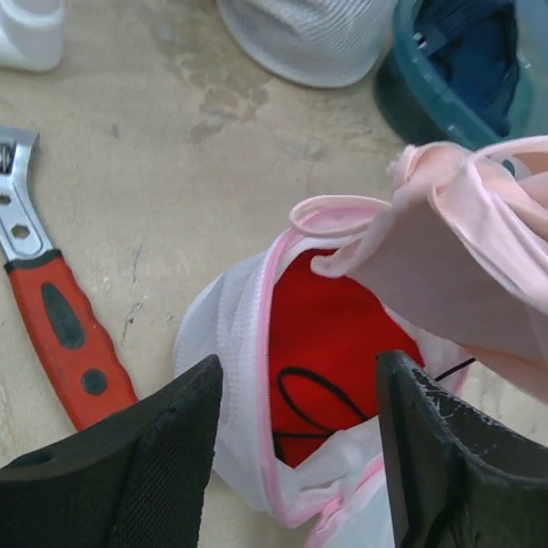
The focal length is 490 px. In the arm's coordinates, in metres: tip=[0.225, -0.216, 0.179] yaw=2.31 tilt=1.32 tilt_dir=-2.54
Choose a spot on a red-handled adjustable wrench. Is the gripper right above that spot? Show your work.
Red-handled adjustable wrench: at (24, 244)
Spot straight below the gripper: (249, 393)
Gap right in the picture ~ -0.098 m
Gap up in the picture ~ 0.093 m
Picture right, in the arm's axes = (cos(yaw), sin(yaw)) = (cos(2.31), sin(2.31)) = (-0.674, 0.739)
Picture up, in the arm's axes = (-sin(yaw), cos(yaw)) = (-0.739, -0.674)
Move = gap right * picture right + gap up * picture up = -0.098 * (-0.674, 0.739) + 0.093 * (-0.739, -0.674) = (-0.003, -0.135) m
Goal = tip + move = (0.225, -0.216) + (-0.003, -0.135) = (0.222, -0.351) m
Length of the move = sqrt((-0.003)**2 + (-0.135)**2) = 0.135 m
Lined up (within 0.02 m)? 0.135 >= 0.02, so no
